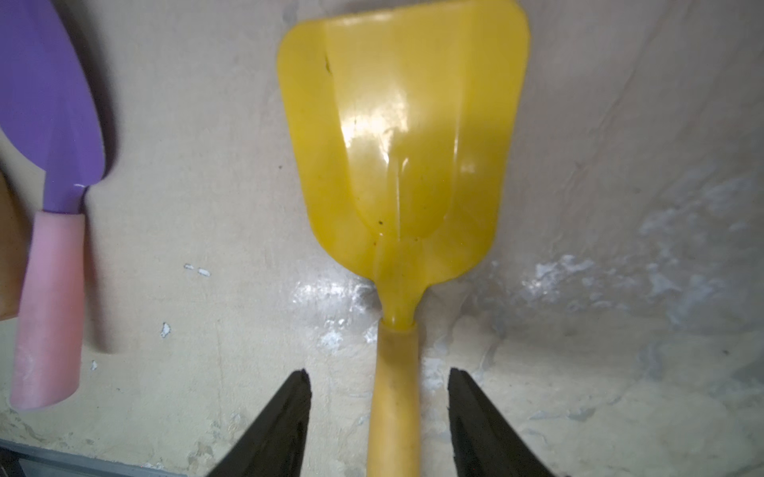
To point straight at the yellow shovel seen at x=401, y=83, the robot's hand shifts in its camera picture up.
The off-center distance of the purple shovel seen at x=62, y=105 from the gripper centerline is sixteen centimetres left.
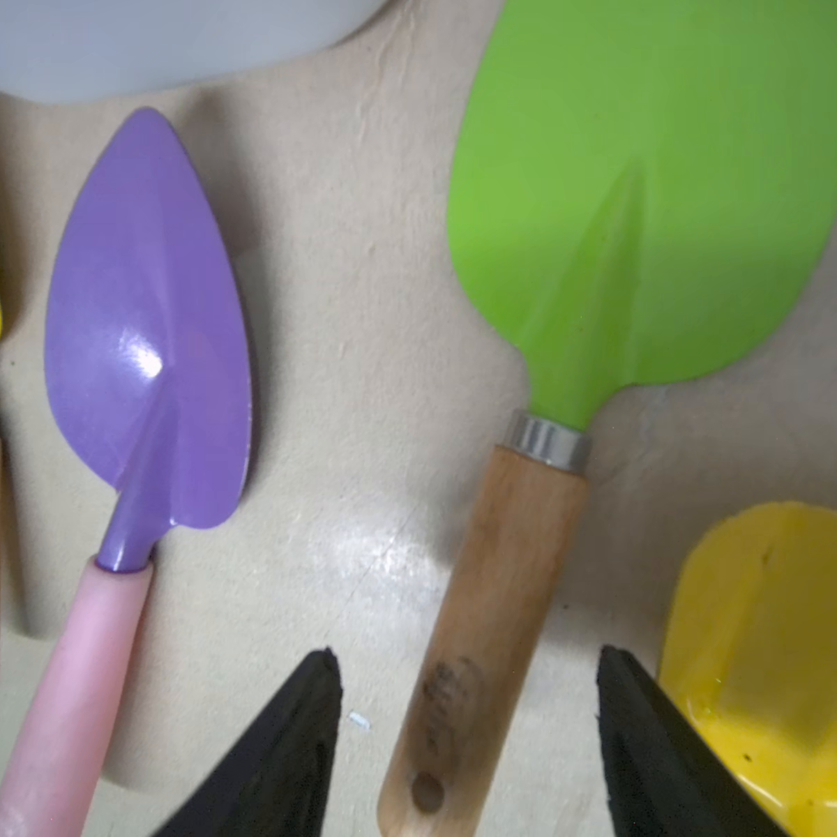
To point straight at the purple shovel seen at x=145, y=326, the robot's hand shifts in its camera picture up.
The off-center distance of the purple shovel seen at x=145, y=326 from the gripper centerline is nine centimetres left.
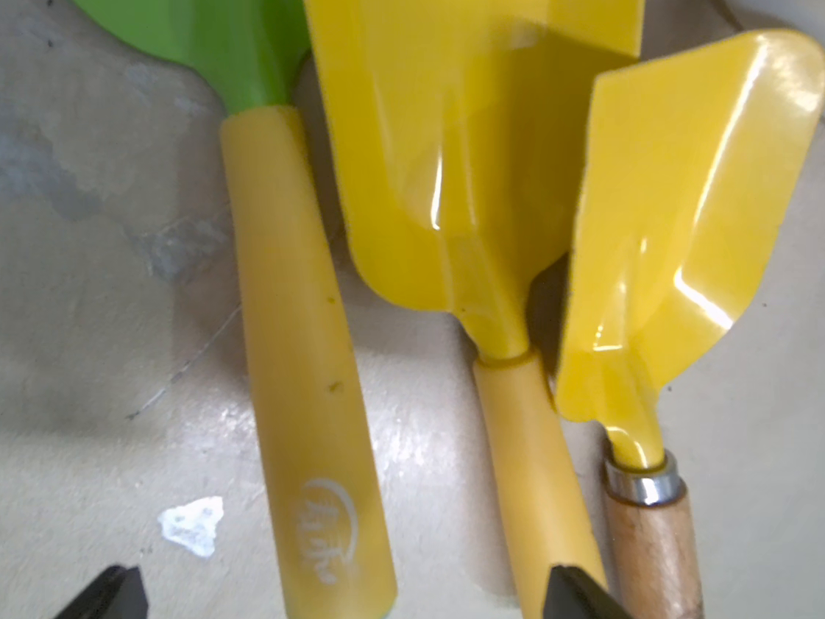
To point straight at the yellow handle seen at x=308, y=405, the robot's hand shifts in its camera picture up.
The off-center distance of the wooden handle seen at x=652, y=533 from the gripper centerline is nine centimetres right.
